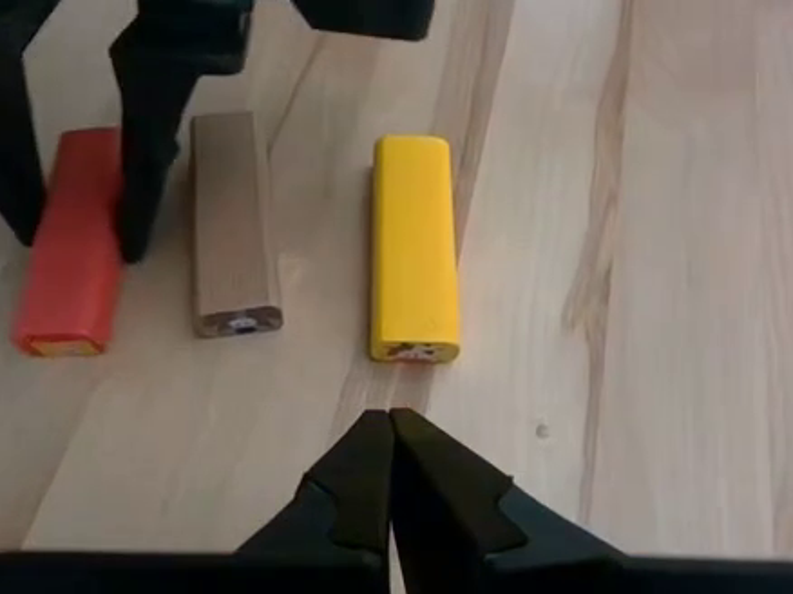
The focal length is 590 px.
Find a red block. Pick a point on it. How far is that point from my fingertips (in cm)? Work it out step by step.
Where the fingertips would meet: pixel (393, 430), depth ≈ 10.9 cm
Red block: pixel (76, 265), depth ≈ 16.9 cm
Ahead = object depth − fingertip depth = 16.9 − 10.9 = 6.0 cm
Right of the fingertips ≈ -8.6 cm
Down from the fingertips ≈ -3.7 cm
Straight-line distance = √(ahead² + right² + down²) = √(6.0² + (-8.6)² + (-3.7)²) = 11.1 cm
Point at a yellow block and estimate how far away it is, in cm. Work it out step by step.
Location: (415, 334)
Opposite edges: (373, 249), (453, 249)
Size in the image = 453 − 373 = 80 px
True size ≈ 2.3 cm
Depth = focal length × true size / size in the image = 590 × 2.3 / 80 = 17.0 cm
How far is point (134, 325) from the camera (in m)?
0.178
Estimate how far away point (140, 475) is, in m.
0.158
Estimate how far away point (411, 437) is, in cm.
8.9
